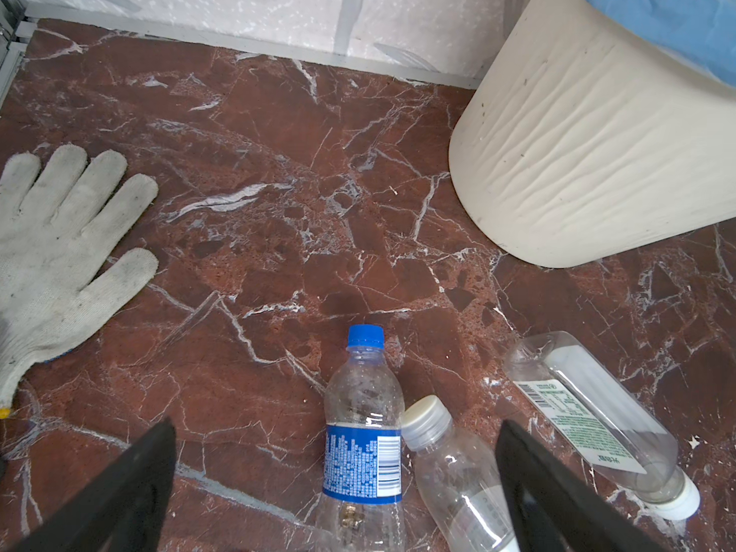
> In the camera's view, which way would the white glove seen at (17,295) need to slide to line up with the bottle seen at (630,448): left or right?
right
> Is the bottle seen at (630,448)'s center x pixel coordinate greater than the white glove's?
yes
